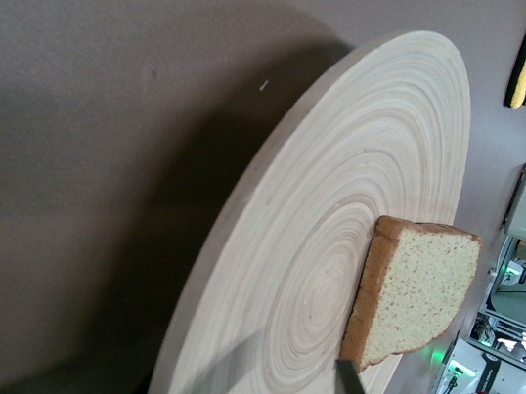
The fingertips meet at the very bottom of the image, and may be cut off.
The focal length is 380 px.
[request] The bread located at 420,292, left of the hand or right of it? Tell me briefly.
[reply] Going by the photo, right.
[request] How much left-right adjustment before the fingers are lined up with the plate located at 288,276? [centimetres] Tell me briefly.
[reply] Maybe 1.4 centimeters to the right.
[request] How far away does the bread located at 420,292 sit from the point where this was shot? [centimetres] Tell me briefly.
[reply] 29.2 centimeters or so.
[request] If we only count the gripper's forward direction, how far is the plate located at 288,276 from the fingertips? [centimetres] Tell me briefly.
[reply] About 2.4 centimeters along the axis.
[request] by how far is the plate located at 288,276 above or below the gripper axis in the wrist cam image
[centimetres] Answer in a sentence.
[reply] The plate located at 288,276 is 3.9 centimeters up.
